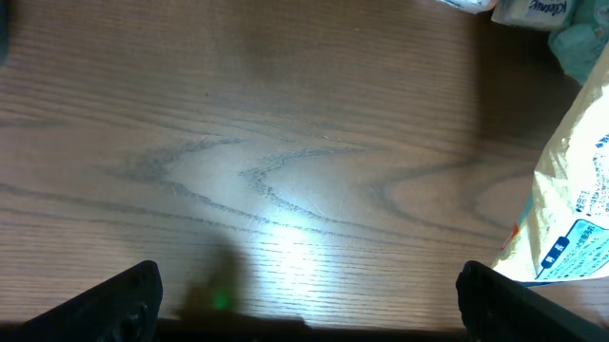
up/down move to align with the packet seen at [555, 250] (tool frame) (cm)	4.9 down
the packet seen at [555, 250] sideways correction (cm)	14.8 right
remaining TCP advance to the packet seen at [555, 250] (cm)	7.1
